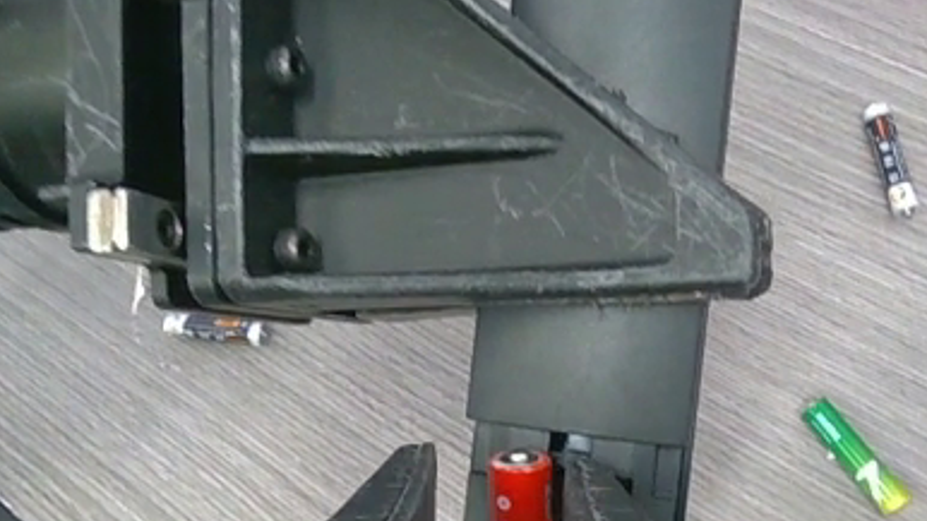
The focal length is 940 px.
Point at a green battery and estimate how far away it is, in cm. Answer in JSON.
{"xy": [853, 454], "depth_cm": 30.3}
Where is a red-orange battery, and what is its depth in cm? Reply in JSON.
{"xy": [522, 471], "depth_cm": 14.9}
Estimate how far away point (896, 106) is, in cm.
34.4
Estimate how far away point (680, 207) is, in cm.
14.1
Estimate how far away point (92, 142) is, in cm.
14.2
